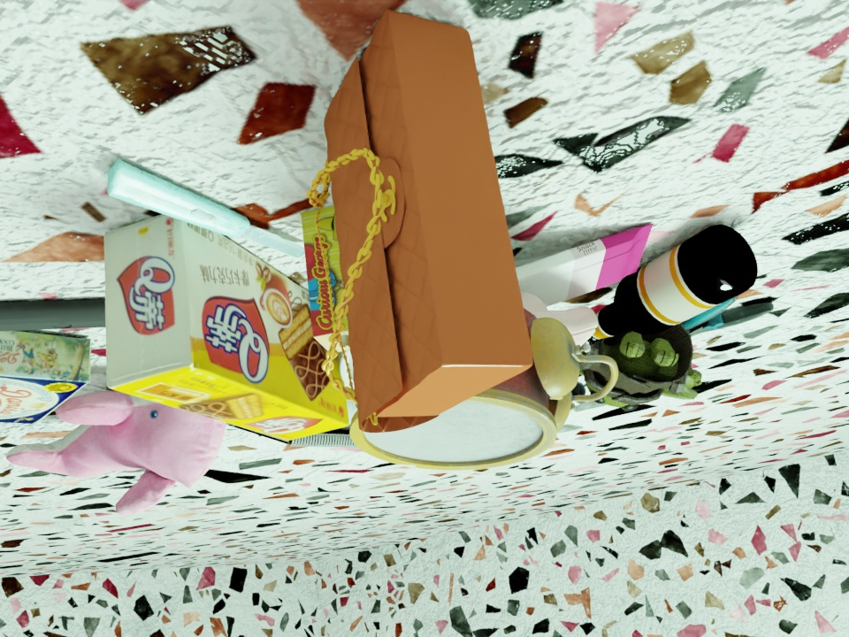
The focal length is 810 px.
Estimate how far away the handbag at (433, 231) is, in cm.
39.2
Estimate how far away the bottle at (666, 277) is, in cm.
71.3
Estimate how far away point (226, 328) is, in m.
0.57
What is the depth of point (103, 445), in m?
0.76
